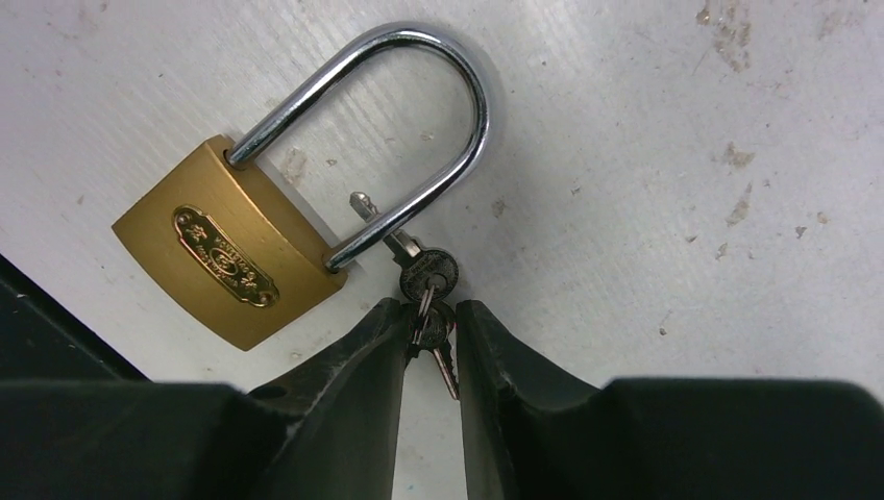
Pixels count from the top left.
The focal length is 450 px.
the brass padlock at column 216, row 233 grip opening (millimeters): 46
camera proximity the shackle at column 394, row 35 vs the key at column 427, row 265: shackle
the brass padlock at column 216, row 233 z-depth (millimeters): 132
